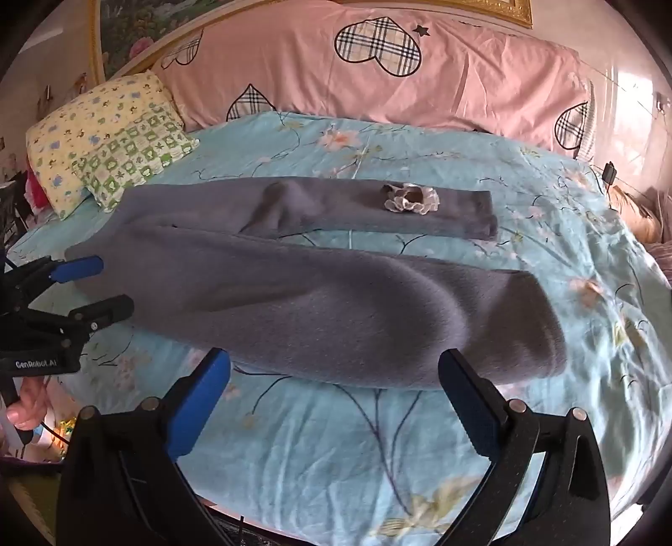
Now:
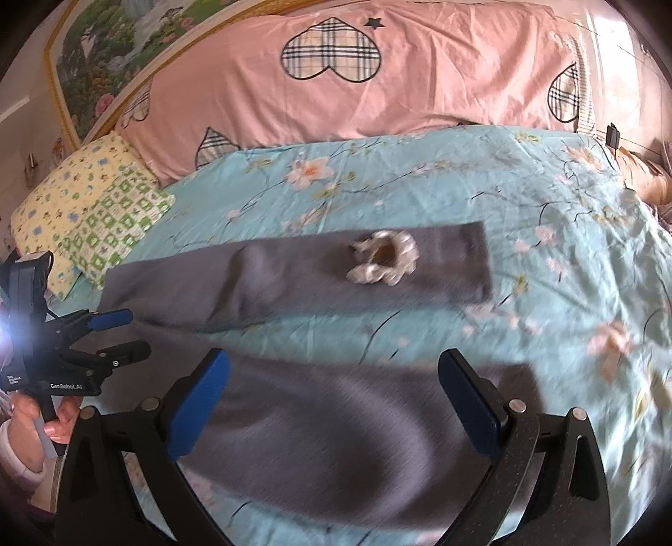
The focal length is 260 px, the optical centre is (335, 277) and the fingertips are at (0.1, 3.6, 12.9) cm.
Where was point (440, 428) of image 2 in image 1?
[471, 302]
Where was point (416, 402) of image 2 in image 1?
[450, 280]
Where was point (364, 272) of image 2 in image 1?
[400, 201]
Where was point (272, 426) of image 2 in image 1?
[317, 300]
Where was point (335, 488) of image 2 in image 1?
[385, 347]
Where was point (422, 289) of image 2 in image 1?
[444, 220]
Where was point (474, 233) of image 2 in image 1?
[483, 198]
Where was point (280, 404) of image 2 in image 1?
[324, 284]
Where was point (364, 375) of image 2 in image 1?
[406, 259]
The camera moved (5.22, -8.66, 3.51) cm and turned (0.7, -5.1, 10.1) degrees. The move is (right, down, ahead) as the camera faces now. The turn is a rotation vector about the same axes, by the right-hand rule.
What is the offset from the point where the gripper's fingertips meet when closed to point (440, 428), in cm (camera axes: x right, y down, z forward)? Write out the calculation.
In image 1: (471, 302)
Lens distortion: too large to triangulate
Estimated depth ≈ 12.1 cm
Right of the camera ≈ 6.0 cm
Down from the camera ≈ 8.6 cm
Offset = (right, down, depth) - fingertips = (6.0, 8.6, 12.1) - (0.1, 3.6, 12.9) = (5.9, 5.0, -0.8) cm
Between the fingers? no
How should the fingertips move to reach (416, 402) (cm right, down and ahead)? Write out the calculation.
In image 1: (450, 280)
Lens distortion: too large to triangulate
Estimated depth ≈ 13.6 cm
Right of the camera ≈ 4.8 cm
Down from the camera ≈ 7.4 cm
Offset = (right, down, depth) - fingertips = (4.8, 7.4, 13.6) - (0.1, 3.6, 12.9) = (4.7, 3.8, 0.7) cm
Between the fingers? no
